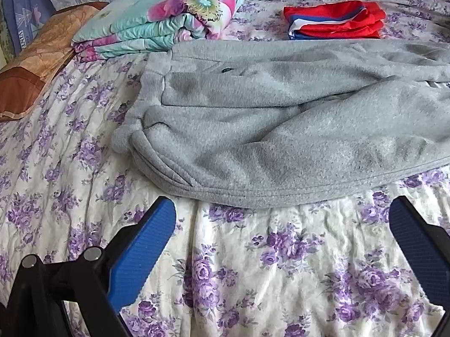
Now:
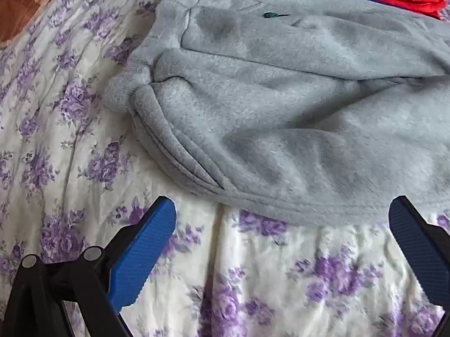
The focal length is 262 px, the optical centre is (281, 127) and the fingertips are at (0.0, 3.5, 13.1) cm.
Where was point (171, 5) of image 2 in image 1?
[151, 75]
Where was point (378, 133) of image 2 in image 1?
[303, 137]
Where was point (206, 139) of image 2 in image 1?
[181, 158]
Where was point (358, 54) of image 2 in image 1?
[293, 85]
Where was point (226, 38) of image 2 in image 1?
[191, 93]
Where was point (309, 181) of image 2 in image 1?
[251, 176]
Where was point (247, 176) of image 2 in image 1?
[207, 176]
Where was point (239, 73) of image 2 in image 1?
[204, 117]
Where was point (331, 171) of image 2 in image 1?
[268, 168]
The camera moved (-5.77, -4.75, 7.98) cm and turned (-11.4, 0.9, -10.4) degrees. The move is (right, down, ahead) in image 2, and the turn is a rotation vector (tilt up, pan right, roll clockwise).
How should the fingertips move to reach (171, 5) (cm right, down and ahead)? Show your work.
Same point in image 1: (151, 75)
Lens distortion: too large to triangulate
Estimated depth ≈ 25.2 cm
Right of the camera ≈ -12.3 cm
Down from the camera ≈ -13.6 cm
From the fingertips = (right, down, depth) - fingertips = (-12.3, -13.6, 25.2) - (0.0, 3.5, 13.1) = (-12.3, -17.1, 12.1) cm
Would closing now pinch that exact spot? no
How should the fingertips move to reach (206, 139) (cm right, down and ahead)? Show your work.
Same point in image 1: (181, 158)
Lens distortion: small
Without the rotation = (181, 158) rotated by (11.4, -0.9, 10.4) degrees = (177, 87)
Disparity in y = 87 - 139 = -52 px
Pixels from centre = 87 - 127 = -40 px
Depth = (focal length · move down - pixels from centre · move ahead) / disparity = (262 · (-4.75) - (-40) · 7.98) / (-52) = (-1244.5 - (-319.2)) / (-52) = -925.3 / (-52) = 17.8 cm
Right of the camera = (x - centre x) · depth / focal length = (206 - 281) · 17.8 / 262 = -5.1 cm
Down from the camera = (y - centre y) · depth / focal length = (139 - 127) · 17.8 / 262 = 0.8 cm
From the fingertips = (right, down, depth) - fingertips = (-5.1, 0.8, 17.8) - (0.0, 3.5, 13.1) = (-5.1, -2.7, 4.7) cm
Would closing now pinch that exact spot? no
